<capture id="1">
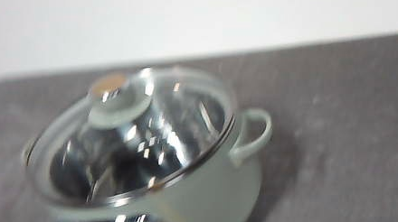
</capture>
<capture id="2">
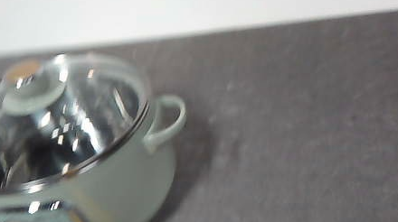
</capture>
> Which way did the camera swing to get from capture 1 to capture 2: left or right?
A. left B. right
B
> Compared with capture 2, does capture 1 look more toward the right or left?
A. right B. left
B
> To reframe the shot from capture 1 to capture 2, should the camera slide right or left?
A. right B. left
A
